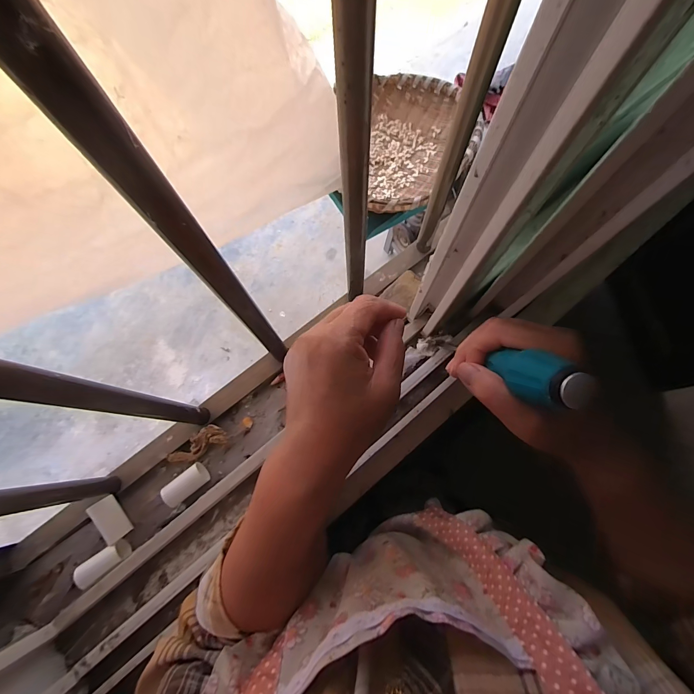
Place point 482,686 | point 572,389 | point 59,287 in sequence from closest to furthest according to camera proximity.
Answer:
point 572,389
point 482,686
point 59,287

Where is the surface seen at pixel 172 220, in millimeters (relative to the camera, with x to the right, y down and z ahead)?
(-82, -59, 154)

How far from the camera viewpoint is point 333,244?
1.536 m

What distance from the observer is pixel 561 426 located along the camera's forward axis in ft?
0.676

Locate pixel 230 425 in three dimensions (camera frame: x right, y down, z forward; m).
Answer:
(-0.134, 0.090, 0.381)

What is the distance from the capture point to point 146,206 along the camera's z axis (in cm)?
14.0

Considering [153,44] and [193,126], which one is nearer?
[153,44]

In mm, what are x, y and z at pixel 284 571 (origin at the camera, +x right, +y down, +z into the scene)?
(-45, 161, 238)

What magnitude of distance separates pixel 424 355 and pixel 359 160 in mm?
227

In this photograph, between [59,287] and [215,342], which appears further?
[215,342]

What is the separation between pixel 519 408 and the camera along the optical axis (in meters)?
0.210

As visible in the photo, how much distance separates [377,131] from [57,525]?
103.5 cm

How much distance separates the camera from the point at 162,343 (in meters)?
1.428

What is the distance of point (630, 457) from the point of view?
131.4cm

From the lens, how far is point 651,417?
127.2 cm

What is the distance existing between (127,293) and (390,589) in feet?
5.562

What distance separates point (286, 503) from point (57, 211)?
339mm

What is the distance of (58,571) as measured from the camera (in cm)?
33.9

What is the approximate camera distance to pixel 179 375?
4.651ft

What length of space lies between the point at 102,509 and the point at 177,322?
137.0 cm

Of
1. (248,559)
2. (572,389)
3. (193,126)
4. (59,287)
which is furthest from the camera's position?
(59,287)

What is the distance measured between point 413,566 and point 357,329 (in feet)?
0.621
